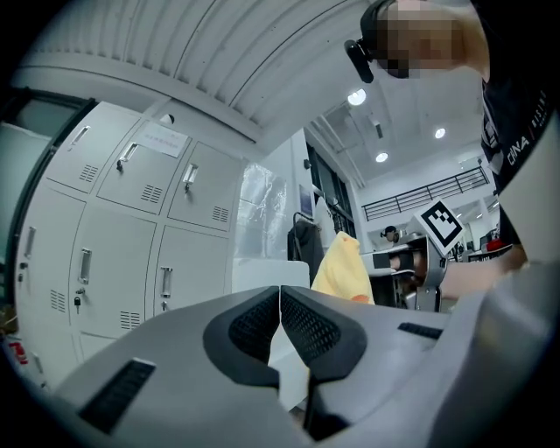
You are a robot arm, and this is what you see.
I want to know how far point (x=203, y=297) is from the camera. about 432 mm
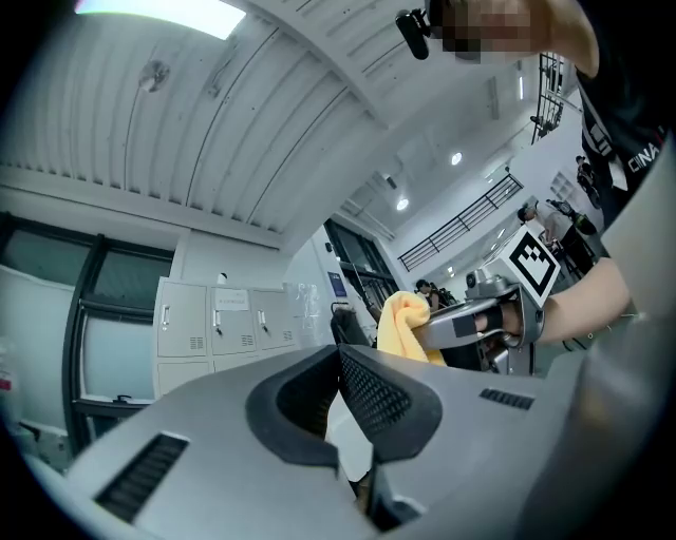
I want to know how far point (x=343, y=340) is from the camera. about 1760 mm
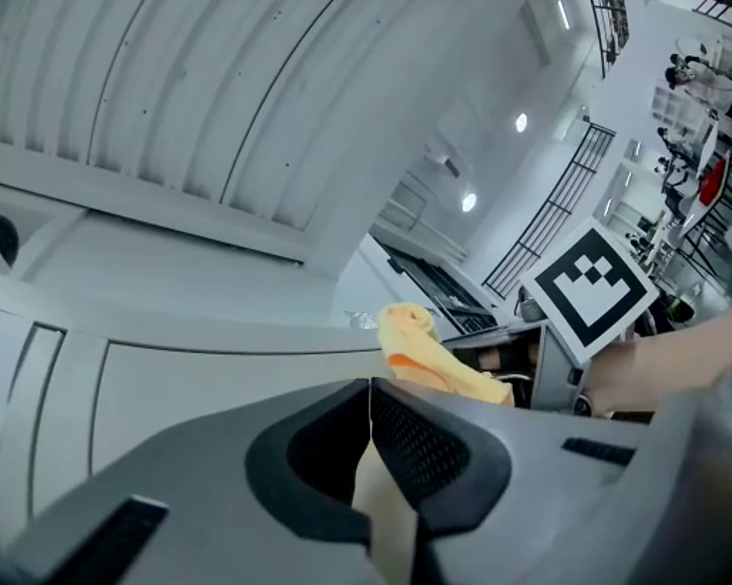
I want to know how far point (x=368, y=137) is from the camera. about 925 mm
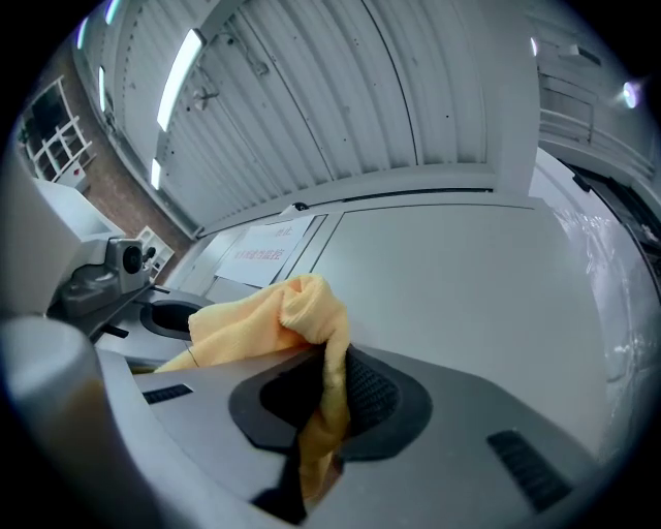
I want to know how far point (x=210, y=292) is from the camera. about 273 mm
